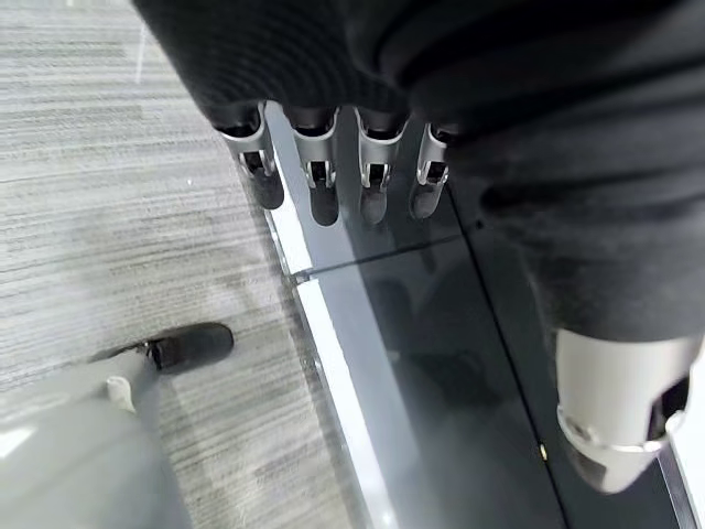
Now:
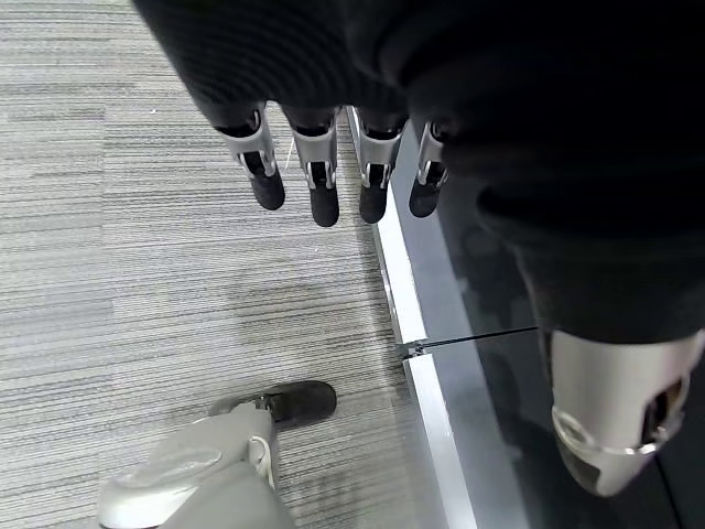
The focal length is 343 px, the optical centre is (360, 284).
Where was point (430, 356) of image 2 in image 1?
[316, 281]
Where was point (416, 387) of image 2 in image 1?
[306, 313]
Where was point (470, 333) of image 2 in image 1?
[354, 256]
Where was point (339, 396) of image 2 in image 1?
[236, 333]
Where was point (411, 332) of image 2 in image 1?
[297, 262]
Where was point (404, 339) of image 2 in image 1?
[291, 269]
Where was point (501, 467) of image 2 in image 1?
[385, 371]
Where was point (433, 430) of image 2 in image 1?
[324, 350]
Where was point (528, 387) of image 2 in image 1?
[407, 301]
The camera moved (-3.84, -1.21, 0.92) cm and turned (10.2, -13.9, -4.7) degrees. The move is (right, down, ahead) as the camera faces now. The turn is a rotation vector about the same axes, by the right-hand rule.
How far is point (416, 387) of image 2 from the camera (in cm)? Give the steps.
In image 1: (306, 313)
Lens distortion: small
Without the rotation = (306, 313) rotated by (-10.2, 13.9, 4.7) degrees = (385, 375)
Shift in x = 385 - 416 = -31 px
Pixels from centre = 385 - 360 = 25 px
Depth = (focal length * move right - pixels from centre * move ahead) / shift = (343 * (-3.84) - 25 * 0.92) / (-31) = (-1317.12 - 23) / (-31) = -1340.12 / (-31) = 43.2 cm
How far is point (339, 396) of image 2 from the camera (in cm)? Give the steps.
In image 1: (236, 333)
Lens distortion: small
Without the rotation = (236, 333) rotated by (-10.2, 13.9, 4.7) degrees = (315, 386)
Shift in x = 315 - 339 = -24 px
Pixels from centre = 315 - 360 = -45 px
Depth = (focal length * move right - pixels from centre * move ahead) / shift = (343 * (-3.84) - (-45) * 0.92) / (-24) = (-1317.12 - (-41.4)) / (-24) = -1275.72 / (-24) = 53.2 cm
